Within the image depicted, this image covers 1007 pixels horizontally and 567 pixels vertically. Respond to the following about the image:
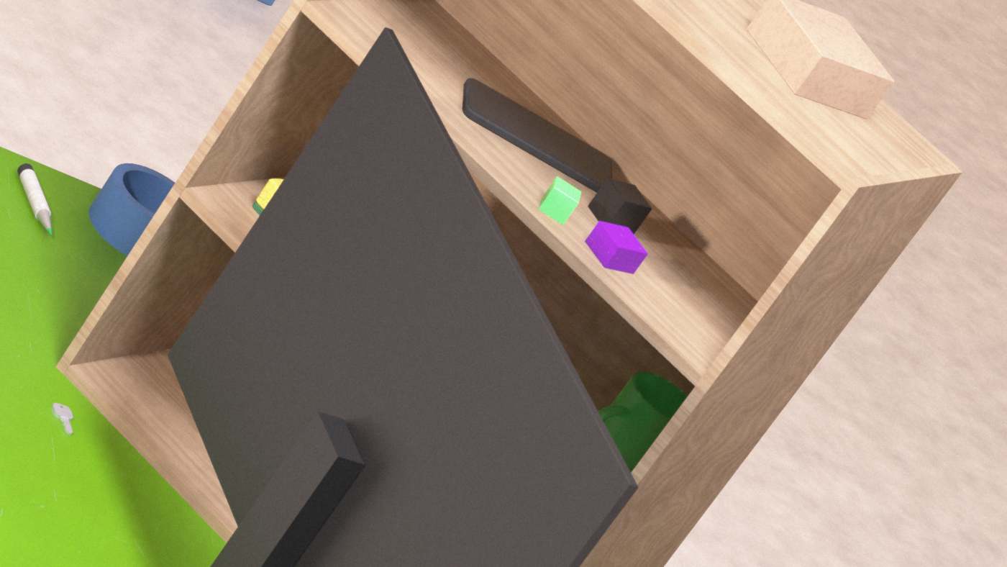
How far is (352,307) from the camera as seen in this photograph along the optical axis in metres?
2.909

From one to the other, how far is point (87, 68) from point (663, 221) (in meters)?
2.330

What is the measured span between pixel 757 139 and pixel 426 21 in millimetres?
316

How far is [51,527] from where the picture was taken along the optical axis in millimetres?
3065

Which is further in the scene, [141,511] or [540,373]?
[141,511]

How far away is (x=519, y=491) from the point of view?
2.665 metres

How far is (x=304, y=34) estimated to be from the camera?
3154 millimetres

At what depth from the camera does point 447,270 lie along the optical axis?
9.238ft

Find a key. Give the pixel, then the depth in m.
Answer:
(63, 416), 3.213 m

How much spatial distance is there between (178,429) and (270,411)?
344 millimetres

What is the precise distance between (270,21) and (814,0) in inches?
77.81

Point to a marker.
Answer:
[35,195]

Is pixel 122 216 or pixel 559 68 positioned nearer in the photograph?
pixel 559 68

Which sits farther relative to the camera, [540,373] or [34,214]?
[34,214]

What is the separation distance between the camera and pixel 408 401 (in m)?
2.811

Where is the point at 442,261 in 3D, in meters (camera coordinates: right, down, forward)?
(-0.046, -0.017, 2.825)

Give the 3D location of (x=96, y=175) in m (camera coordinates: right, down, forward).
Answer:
(-0.561, -0.149, 5.108)

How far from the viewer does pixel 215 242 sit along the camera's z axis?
3.316 meters

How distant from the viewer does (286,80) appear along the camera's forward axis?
3.191 m
